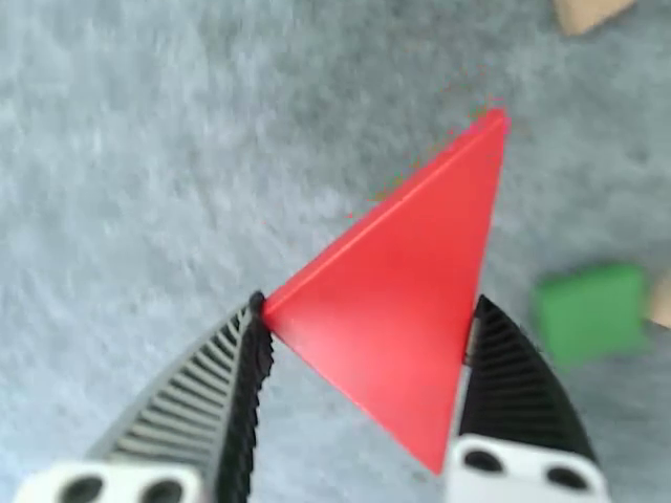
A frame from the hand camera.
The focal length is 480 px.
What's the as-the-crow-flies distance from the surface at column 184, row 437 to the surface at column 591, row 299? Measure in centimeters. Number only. 15.9
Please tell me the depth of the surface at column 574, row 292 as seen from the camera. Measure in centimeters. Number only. 18.0
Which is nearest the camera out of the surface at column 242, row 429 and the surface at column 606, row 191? surface at column 242, row 429
